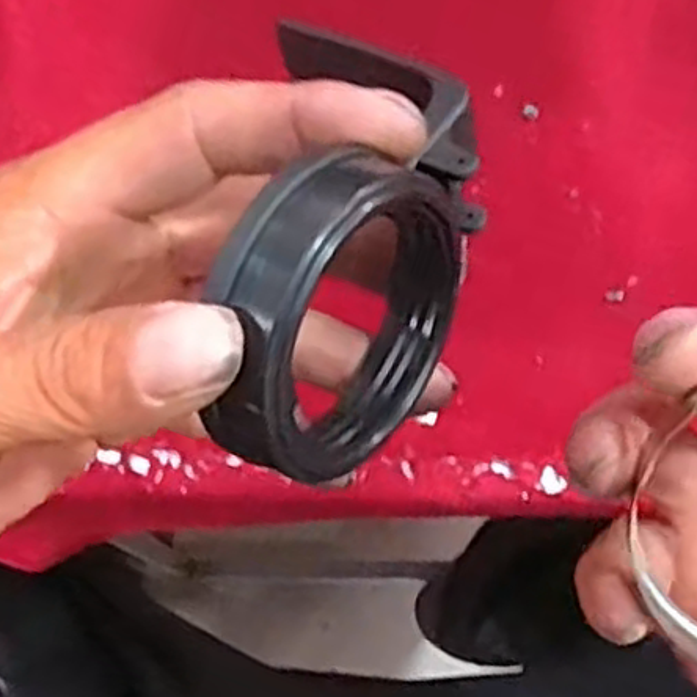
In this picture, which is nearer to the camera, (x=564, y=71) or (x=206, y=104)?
(x=206, y=104)

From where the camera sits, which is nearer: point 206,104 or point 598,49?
point 206,104

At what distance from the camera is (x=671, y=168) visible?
454mm

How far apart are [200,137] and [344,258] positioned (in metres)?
0.055

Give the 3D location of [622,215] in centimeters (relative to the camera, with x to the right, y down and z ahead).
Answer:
(12.3, -6.0, 44.6)

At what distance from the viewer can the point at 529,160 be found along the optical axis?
0.452m

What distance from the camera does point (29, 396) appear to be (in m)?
0.177

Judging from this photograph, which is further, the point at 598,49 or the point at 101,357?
the point at 598,49

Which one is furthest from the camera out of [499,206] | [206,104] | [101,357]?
[499,206]

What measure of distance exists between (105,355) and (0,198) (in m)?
0.052

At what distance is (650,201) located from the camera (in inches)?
17.63

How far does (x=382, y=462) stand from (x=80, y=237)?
219mm

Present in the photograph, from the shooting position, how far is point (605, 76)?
0.475 metres

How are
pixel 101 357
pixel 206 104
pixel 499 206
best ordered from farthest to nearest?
pixel 499 206 > pixel 206 104 > pixel 101 357

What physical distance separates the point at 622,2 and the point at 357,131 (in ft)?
1.091

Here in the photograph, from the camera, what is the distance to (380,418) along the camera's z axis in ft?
0.765

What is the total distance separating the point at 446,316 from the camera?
0.784ft

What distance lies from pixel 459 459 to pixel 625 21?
23.6 cm

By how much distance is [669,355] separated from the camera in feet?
0.624

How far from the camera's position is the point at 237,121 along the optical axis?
0.208 m

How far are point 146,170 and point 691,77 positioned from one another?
347 millimetres

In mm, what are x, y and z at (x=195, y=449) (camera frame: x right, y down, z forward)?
(-63, 41, 403)

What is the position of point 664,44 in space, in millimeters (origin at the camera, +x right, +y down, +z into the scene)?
(153, -147, 480)
